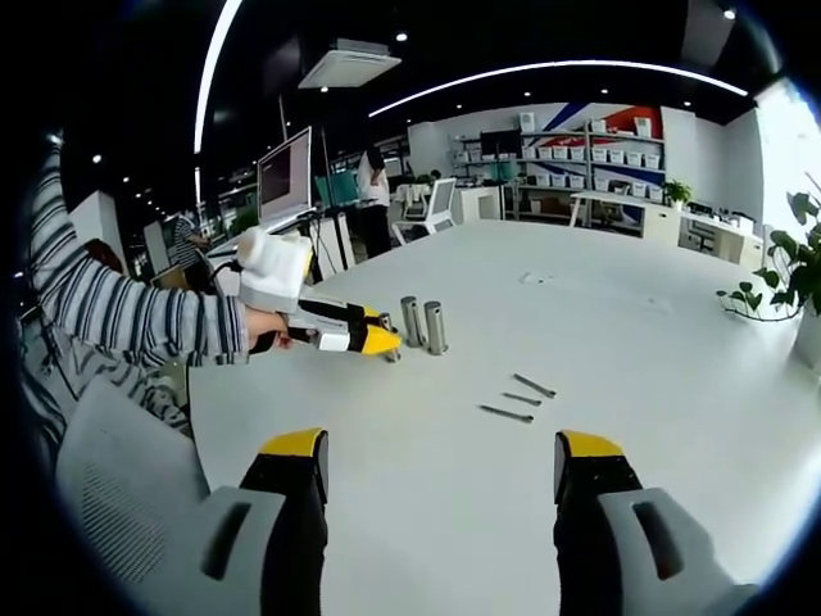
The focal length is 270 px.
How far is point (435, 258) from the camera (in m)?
0.682
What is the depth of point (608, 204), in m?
3.330
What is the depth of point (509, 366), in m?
0.294
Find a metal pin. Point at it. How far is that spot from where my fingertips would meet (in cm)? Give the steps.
Where the fingertips would meet: pixel (435, 438), depth ≈ 12.5 cm
Metal pin: pixel (414, 339), depth ≈ 34.9 cm
Forward = object depth - fingertip depth = 34.9 - 12.5 = 22.4 cm
Right of the fingertips ≈ -2.0 cm
Down from the fingertips ≈ -2.9 cm
Total distance = √(forward² + right² + down²) = √(22.4² + (-2.0)² + (-2.9)²) = 22.7 cm
